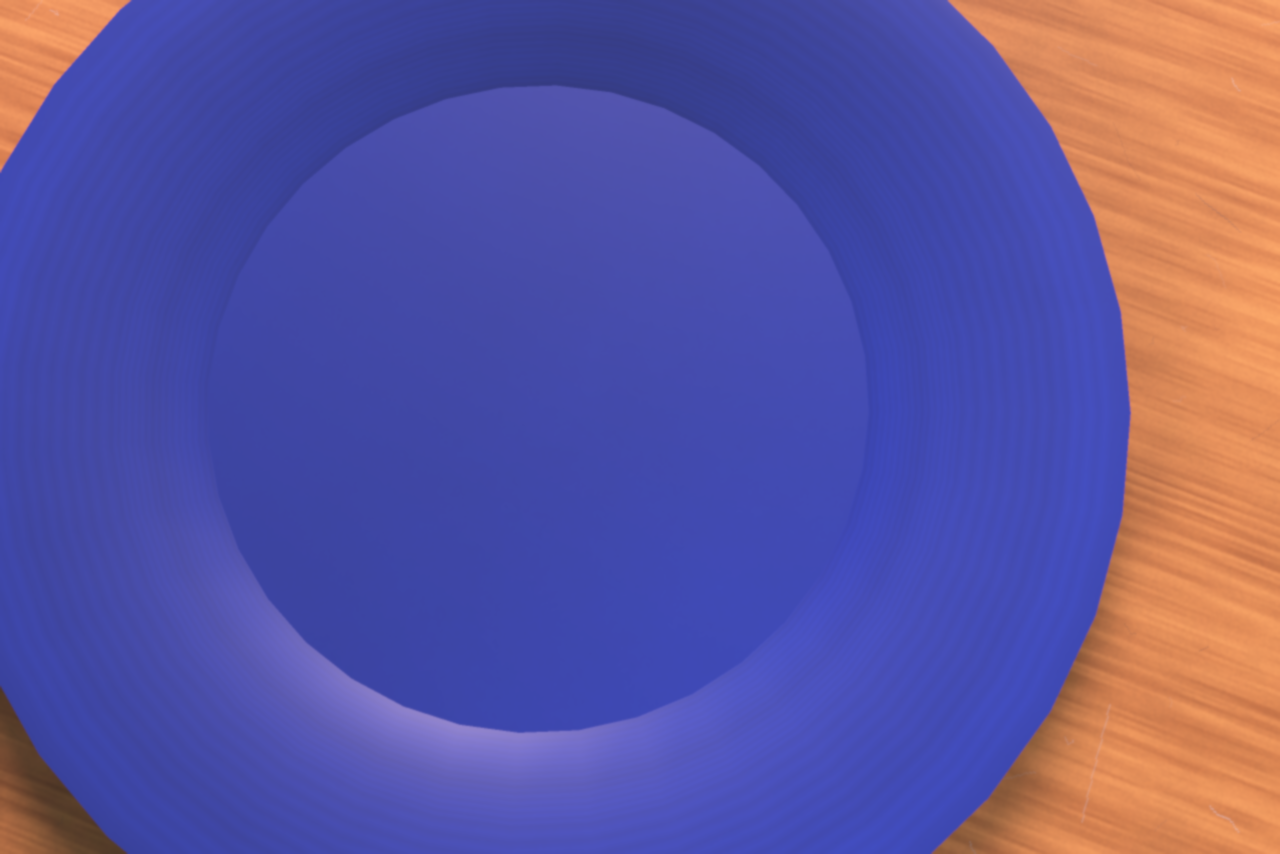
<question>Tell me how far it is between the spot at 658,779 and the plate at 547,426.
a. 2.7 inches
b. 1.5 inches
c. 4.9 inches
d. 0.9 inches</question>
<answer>a</answer>
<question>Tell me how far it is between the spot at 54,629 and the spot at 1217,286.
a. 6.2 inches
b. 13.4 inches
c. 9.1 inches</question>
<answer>c</answer>
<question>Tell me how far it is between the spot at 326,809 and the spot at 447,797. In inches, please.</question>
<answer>0.9 inches</answer>
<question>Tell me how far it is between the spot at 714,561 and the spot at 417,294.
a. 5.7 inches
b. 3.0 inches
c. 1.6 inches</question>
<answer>b</answer>
